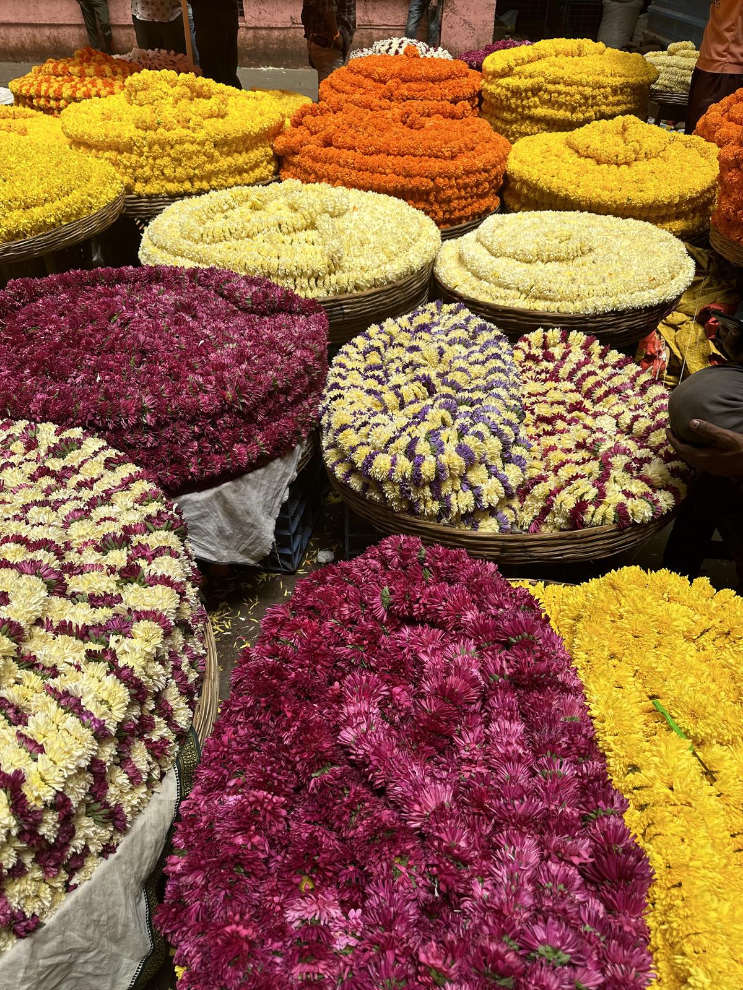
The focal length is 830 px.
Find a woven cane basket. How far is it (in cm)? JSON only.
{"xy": [508, 541], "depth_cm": 186.6}
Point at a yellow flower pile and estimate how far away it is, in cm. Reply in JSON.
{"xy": [297, 236], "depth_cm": 251.8}
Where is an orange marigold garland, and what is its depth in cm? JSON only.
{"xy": [400, 156], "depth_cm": 294.5}
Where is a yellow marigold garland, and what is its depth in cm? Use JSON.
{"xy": [178, 133], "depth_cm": 288.0}
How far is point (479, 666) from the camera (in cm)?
143.7
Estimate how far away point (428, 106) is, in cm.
316.7
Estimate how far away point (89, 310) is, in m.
2.105
